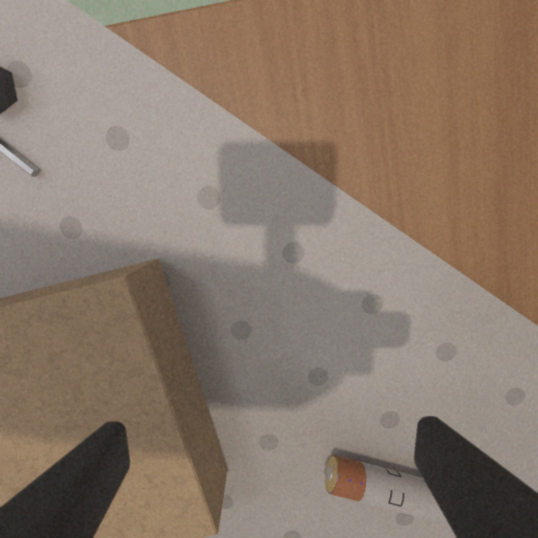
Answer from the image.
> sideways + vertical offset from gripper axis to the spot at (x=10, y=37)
109 millimeters to the left and 126 millimeters up in the tool frame.
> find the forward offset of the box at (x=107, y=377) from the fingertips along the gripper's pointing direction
Roughly 42 millimeters ahead of the tips.
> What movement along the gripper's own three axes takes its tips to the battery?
It needs 57 millimeters to the right, 83 millimeters down and 62 millimeters forward.
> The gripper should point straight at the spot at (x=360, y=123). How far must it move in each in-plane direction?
Just 40 millimeters to the right and 93 millimeters up.
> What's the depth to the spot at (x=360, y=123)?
Its depth is about 145 millimeters.
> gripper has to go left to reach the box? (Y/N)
Y
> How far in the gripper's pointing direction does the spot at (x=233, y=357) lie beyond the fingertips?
About 80 millimeters along the axis.
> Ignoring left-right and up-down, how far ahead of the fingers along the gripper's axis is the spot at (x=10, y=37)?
About 84 millimeters.
